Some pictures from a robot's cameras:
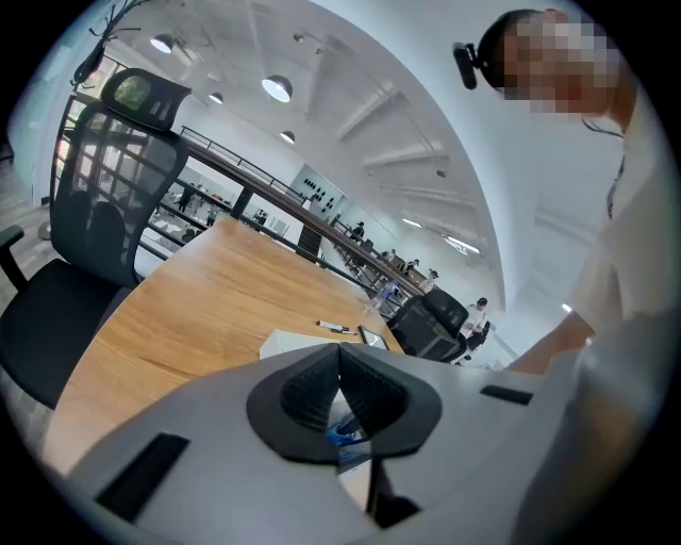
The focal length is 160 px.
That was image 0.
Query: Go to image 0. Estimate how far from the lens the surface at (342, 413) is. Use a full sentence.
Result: The estimated depth of the surface at (342, 413) from the camera is 0.28 m.
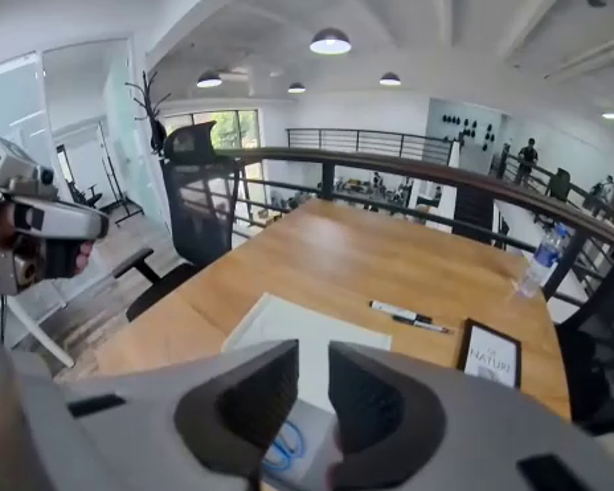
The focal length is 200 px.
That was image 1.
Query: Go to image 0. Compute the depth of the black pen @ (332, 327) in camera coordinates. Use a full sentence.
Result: The picture puts the black pen @ (332, 327) at a depth of 0.54 m.
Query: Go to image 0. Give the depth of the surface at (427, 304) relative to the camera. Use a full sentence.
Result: The picture puts the surface at (427, 304) at a depth of 1.00 m.
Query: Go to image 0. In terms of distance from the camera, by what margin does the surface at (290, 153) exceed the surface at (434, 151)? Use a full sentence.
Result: Along the depth axis, the surface at (290, 153) lies beyond the surface at (434, 151) by 2.42 m.
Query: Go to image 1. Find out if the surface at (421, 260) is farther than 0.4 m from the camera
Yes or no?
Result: yes
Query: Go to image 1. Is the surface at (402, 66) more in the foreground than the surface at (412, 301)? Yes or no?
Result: no
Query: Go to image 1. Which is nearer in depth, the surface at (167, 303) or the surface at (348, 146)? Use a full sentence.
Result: Of the surface at (167, 303) and the surface at (348, 146), the lower depth value goes to the surface at (167, 303).
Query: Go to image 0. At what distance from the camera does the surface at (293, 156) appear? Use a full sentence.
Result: Measured from the camera, the surface at (293, 156) is 5.15 m away.
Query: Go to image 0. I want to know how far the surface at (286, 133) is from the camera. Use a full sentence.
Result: The surface at (286, 133) has a depth from the camera of 3.88 m.
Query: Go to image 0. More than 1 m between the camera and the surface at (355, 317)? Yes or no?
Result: no
